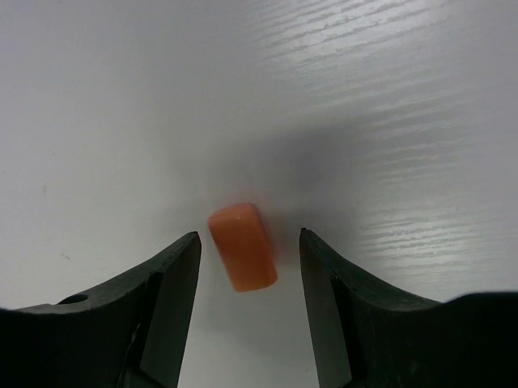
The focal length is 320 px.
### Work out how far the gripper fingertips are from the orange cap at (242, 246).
0.6 centimetres

